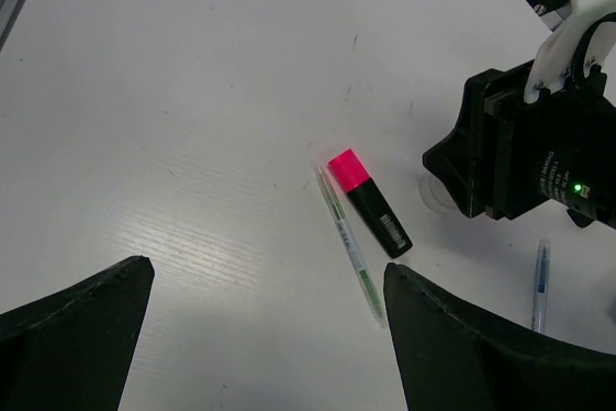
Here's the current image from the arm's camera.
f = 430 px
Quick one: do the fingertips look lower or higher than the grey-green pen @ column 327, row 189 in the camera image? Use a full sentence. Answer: In the camera image, the fingertips appear lower than the grey-green pen @ column 327, row 189.
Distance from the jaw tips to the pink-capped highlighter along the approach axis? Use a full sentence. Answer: The axial distance from the jaws to the pink-capped highlighter is 18.7 centimetres.
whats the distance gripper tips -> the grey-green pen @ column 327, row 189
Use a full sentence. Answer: The grey-green pen @ column 327, row 189 is located 24.7 centimetres from the end effector's fingertips.
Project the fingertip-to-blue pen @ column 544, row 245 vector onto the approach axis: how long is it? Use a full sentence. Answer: In the pointing direction, the distance still to close between the jaws and the blue pen @ column 544, row 245 is 16.5 centimetres.
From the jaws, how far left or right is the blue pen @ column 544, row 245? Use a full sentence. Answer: Relative to the jaws, the side-to-side position of the blue pen @ column 544, row 245 is 25.7 centimetres right.
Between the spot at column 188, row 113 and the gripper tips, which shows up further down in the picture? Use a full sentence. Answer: The gripper tips are further down in the picture.
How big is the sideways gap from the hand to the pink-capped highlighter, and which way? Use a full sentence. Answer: Compared with the fingertips, the pink-capped highlighter sits off to the side by 6.7 centimetres right.
